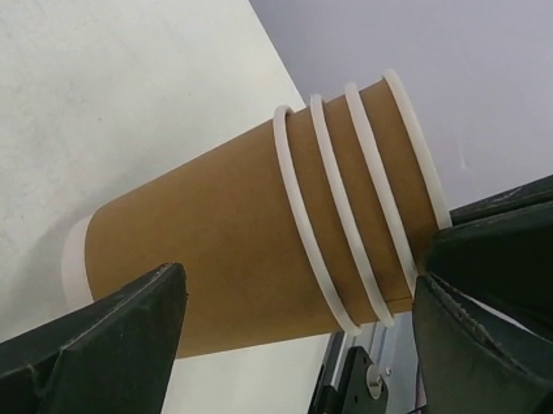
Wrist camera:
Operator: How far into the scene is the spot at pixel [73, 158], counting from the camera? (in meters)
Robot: 0.253 m
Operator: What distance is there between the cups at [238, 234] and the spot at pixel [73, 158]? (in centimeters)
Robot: 13.1 cm
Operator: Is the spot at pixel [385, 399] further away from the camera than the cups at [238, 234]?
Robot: yep
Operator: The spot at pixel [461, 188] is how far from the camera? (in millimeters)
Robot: 550 mm
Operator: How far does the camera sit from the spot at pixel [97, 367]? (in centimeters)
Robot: 9.3 cm
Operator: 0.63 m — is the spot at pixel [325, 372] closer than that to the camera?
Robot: yep
